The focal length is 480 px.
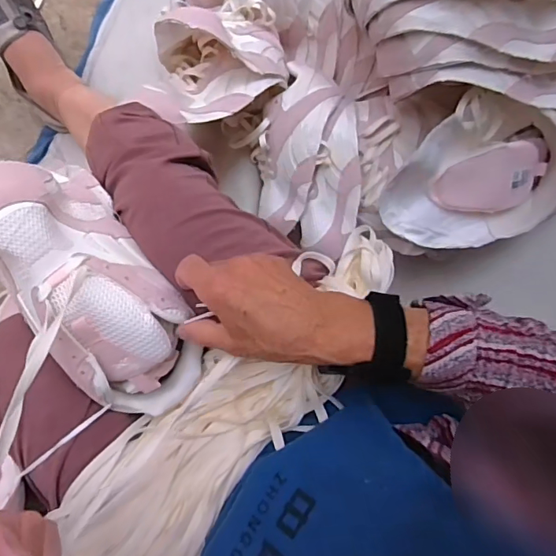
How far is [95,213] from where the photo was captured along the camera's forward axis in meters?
0.413

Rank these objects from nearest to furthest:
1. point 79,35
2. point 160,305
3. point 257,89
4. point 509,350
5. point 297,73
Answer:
point 509,350 → point 160,305 → point 257,89 → point 297,73 → point 79,35

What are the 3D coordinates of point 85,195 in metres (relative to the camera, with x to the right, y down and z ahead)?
(-0.174, -0.074, 0.418)

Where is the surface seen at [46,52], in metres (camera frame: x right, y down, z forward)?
(-0.316, -0.307, 0.625)

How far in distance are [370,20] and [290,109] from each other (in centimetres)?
13.6

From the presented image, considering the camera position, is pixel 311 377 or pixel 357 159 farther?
pixel 357 159

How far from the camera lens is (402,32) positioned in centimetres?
51.5

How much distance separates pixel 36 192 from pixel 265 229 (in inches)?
7.90

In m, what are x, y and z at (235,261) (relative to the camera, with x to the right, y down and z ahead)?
(-0.032, -0.012, 0.349)

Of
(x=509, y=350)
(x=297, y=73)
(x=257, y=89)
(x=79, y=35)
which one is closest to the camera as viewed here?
(x=509, y=350)

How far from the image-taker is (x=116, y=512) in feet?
1.303

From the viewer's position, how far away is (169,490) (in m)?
0.406

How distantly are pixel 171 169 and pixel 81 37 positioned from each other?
475mm

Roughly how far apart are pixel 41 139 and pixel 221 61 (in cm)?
33.7

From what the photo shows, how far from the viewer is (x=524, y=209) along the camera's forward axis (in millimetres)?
634

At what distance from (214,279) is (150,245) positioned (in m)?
0.096

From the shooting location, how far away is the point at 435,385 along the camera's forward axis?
0.336 meters

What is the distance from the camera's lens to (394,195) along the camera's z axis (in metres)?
0.614

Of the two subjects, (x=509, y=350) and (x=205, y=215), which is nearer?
(x=509, y=350)

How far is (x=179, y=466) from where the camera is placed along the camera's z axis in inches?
16.24

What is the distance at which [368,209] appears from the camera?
0.658 meters

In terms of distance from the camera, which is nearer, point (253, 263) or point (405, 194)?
point (253, 263)

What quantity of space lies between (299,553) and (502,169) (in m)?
0.495
